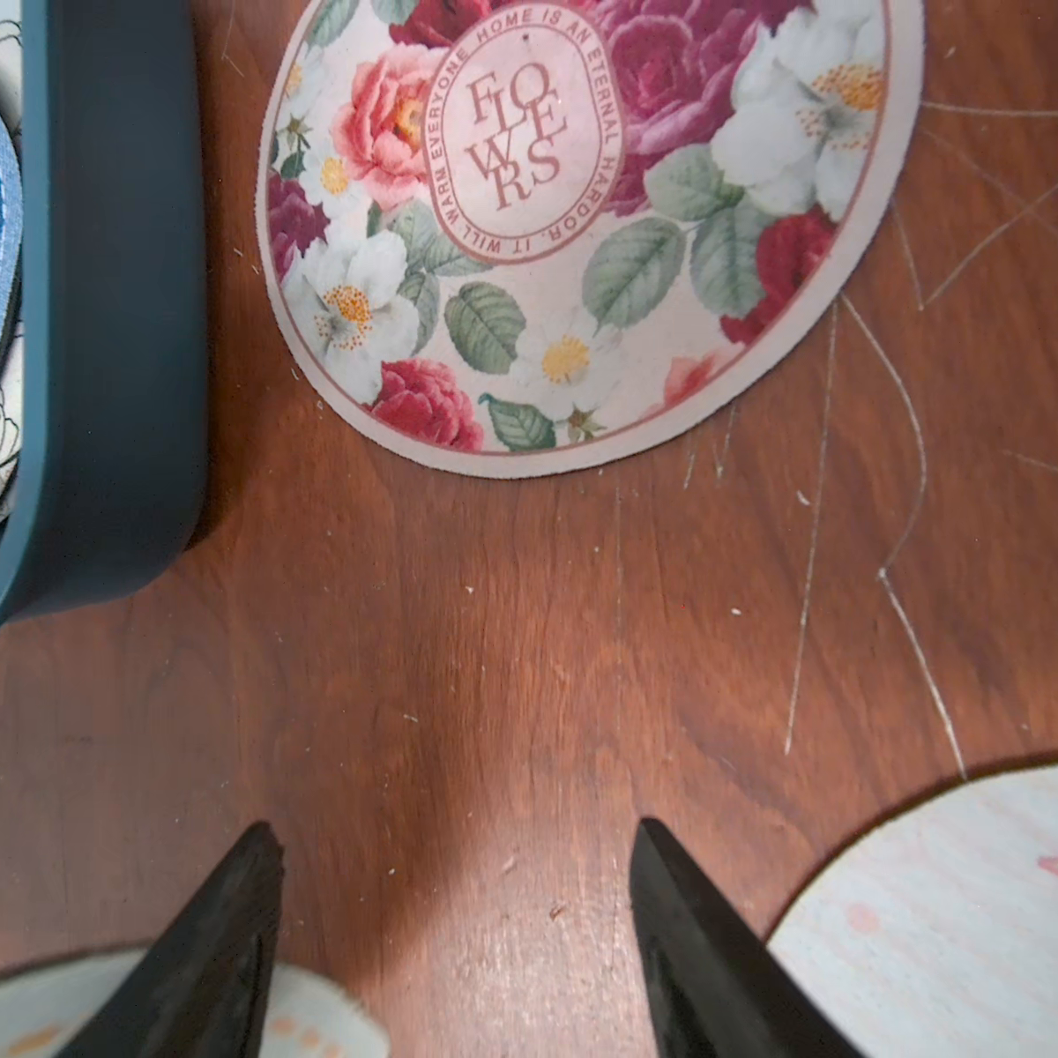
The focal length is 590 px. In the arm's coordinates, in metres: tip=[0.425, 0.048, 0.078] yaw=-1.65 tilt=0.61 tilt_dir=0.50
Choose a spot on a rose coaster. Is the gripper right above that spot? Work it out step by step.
Rose coaster: at (555, 209)
Spot straight below the gripper: (557, 736)
Offset right in the image ≈ 0.000 m
Offset up in the image ≈ 0.131 m
Image right, in the arm's axes = (cos(yaw), sin(yaw)) = (cos(-1.65), sin(-1.65)) = (-0.079, -0.997)
Image up, in the arm's axes = (-sin(yaw), cos(yaw)) = (0.997, -0.079)
Move = offset right * image right + offset up * image up = 0.000 * (-0.079, -0.997) + 0.131 * (0.997, -0.079) = (0.131, -0.010) m
Goal = tip + move = (0.425, 0.048) + (0.131, -0.010) = (0.556, 0.038) m
Distance to move = sqrt(0.131^2 + (-0.010)^2) = 0.131 m
Lined up (within 0.02 m)? 0.131 >= 0.02, so no
